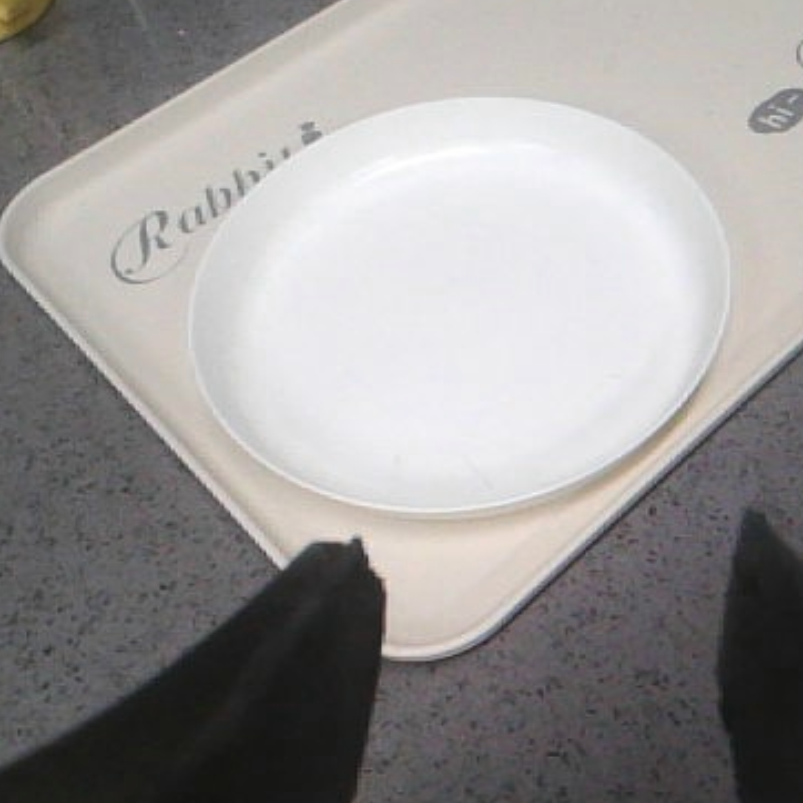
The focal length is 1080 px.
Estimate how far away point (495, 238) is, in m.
0.402
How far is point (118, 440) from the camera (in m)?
0.366
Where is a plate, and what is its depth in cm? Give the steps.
Location: (464, 302)
Edges: (191, 306), (728, 306)
Size in the image = 728 - 191 = 537 px
True size ~ 18.1 cm
Distance = focal length * true size / size in the image = 1080 * 18.1 / 537 = 36.4 cm
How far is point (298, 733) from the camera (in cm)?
9.5
